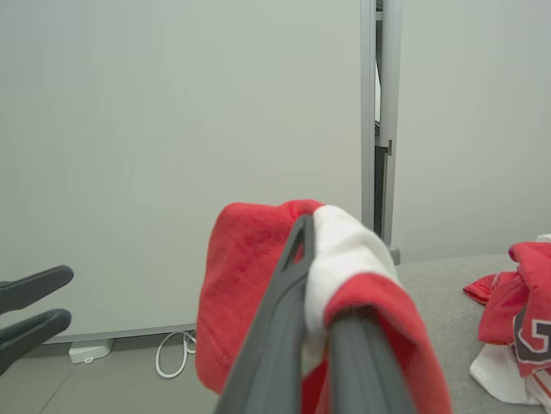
Could you tell me how far apart the surface at (184, 412) and the surface at (526, 392) really are? (Unit: centimetres)
65.9 cm
The surface at (217, 190) and the surface at (66, 11): distance? (Unit: centimetres)
41.4 cm
Range to the surface at (504, 88)? (Unit: centimetres)
58.4 cm
Where along the depth axis is the surface at (526, 392), counting from the camera? (Unit: centimetres)
21.4 cm
